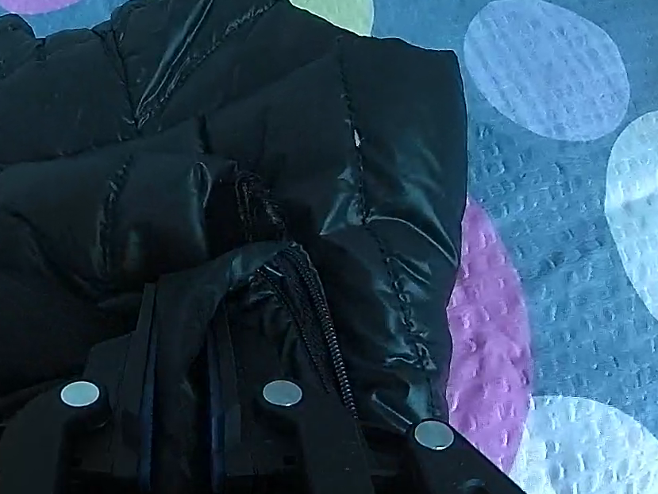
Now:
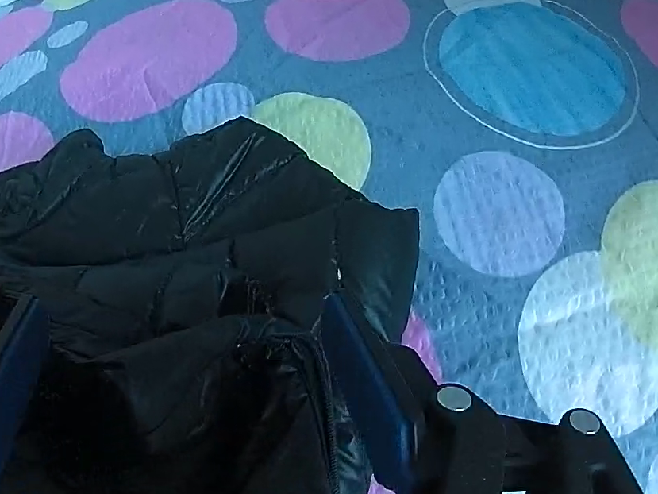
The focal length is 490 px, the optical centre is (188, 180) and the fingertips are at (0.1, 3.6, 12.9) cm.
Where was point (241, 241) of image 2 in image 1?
[215, 116]
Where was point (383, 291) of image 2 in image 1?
[427, 158]
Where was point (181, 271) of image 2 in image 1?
[138, 165]
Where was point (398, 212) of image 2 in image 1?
[430, 53]
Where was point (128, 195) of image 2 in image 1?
[60, 76]
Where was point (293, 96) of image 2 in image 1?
out of view
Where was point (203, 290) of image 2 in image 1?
[175, 189]
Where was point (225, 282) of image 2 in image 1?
[207, 180]
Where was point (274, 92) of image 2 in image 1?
out of view
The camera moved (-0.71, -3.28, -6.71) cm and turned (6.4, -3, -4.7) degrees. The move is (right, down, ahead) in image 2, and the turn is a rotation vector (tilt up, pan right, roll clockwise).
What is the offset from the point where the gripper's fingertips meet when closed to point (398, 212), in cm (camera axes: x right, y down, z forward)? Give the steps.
In image 1: (430, 53)
Lens distortion: too large to triangulate
Depth by eye: about 19.7 cm
Right of the camera: about 9.1 cm
Down from the camera: about 1.4 cm
From the fingertips = (right, down, depth) - fingertips = (9.1, 1.4, 19.7) - (0.1, 3.6, 12.9) = (9.0, -2.2, 6.8) cm
Between the fingers? no
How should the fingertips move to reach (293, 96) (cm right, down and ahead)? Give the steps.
In image 1: out of view, so can't triangulate
Depth by eye: about 31.2 cm
Right of the camera: about 6.9 cm
Down from the camera: about -5.5 cm
From the fingertips = (right, down, depth) - fingertips = (6.9, -5.5, 31.2) - (0.1, 3.6, 12.9) = (6.8, -9.1, 18.3) cm
Between the fingers? no
